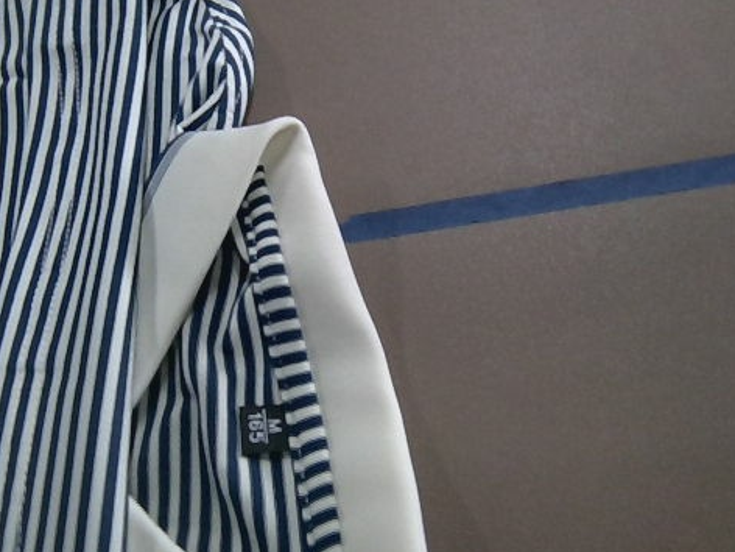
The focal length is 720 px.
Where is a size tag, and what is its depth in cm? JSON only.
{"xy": [263, 421], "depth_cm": 20.2}
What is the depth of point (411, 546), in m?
0.176
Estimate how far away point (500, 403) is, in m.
0.201
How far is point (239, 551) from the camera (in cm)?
19.0
